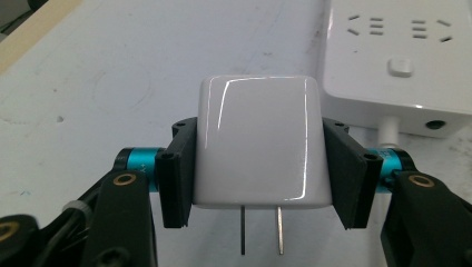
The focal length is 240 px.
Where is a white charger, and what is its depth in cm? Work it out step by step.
Pixel: (261, 164)
Opposite edges: (196, 164), (326, 164)
Apparent span = 326 − 196 = 130 px
Physical span ≈ 4.2 cm
Distance from the camera = focal length × physical span ÷ apparent span = 240 × 4.2 ÷ 130 = 7.8 cm
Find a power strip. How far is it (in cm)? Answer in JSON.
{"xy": [395, 73], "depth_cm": 14.0}
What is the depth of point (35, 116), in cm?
19.8
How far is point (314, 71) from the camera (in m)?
0.18
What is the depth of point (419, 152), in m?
0.15
